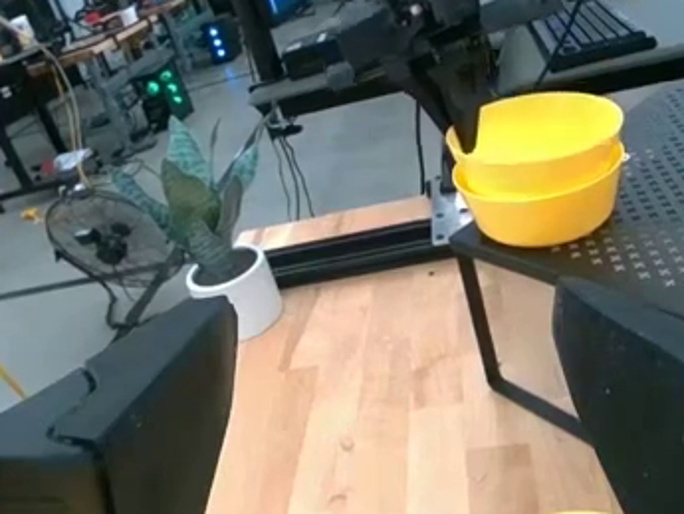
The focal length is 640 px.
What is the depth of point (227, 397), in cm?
9.9
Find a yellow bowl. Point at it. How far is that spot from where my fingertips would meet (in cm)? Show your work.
Where the fingertips would meet: at (389, 303), depth ≈ 11.0 cm
Yellow bowl: at (552, 122), depth ≈ 49.1 cm
Forward = object depth - fingertip depth = 49.1 - 11.0 = 38.1 cm
Right of the fingertips ≈ 16.0 cm
Down from the fingertips ≈ -7.2 cm
Total distance = √(forward² + right² + down²) = √(38.1² + 16.0² + (-7.2)²) = 41.9 cm
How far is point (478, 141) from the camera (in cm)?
50.5
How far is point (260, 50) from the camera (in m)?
1.129
